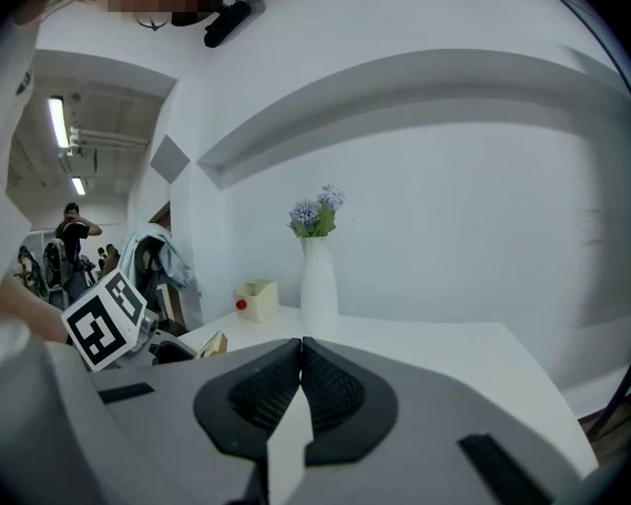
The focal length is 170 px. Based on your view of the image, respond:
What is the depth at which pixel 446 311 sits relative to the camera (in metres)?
0.446

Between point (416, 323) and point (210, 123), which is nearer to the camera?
point (416, 323)

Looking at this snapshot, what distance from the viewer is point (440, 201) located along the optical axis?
43.3cm

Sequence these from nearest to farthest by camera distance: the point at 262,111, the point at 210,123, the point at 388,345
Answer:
the point at 388,345, the point at 262,111, the point at 210,123

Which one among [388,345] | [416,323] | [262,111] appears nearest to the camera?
[388,345]

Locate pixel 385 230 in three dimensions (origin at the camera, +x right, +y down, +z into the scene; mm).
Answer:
(226, -72, 520)

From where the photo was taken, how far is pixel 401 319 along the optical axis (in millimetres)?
516

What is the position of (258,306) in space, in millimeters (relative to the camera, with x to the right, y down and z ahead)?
(-168, 163, 470)

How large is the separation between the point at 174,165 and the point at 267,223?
0.769 meters

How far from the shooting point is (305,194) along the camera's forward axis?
641 millimetres

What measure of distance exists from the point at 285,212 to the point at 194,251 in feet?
1.808

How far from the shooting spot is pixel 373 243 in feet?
1.777

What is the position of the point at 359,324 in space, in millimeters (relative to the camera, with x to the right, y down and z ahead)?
(122, 196, 429)

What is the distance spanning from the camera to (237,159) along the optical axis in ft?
2.656

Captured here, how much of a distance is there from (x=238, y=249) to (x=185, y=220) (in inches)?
14.09

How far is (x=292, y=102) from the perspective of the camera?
1.611ft

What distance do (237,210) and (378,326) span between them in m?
0.842

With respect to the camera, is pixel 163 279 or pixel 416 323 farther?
pixel 163 279

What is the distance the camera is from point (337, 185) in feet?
1.892

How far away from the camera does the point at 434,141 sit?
16.29 inches

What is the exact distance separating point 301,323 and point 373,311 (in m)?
0.265

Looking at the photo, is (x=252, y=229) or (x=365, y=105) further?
(x=252, y=229)

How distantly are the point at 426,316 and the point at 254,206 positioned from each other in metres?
0.847
